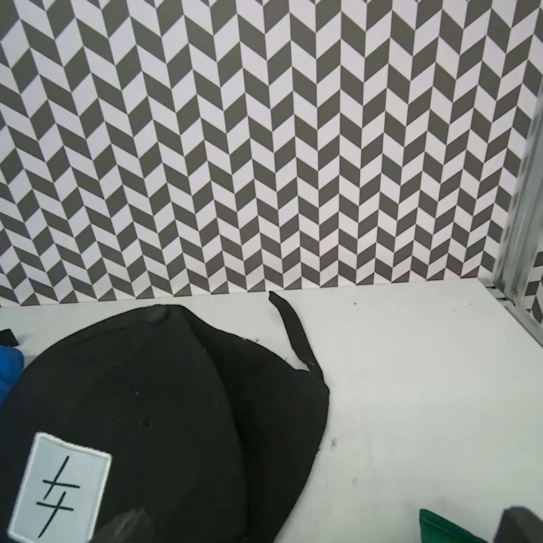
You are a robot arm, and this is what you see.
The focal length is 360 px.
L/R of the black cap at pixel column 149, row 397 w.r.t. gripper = left
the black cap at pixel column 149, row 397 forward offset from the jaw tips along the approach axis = 10.3 centimetres
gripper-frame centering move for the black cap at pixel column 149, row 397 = left 8.6 centimetres / down 4.8 centimetres
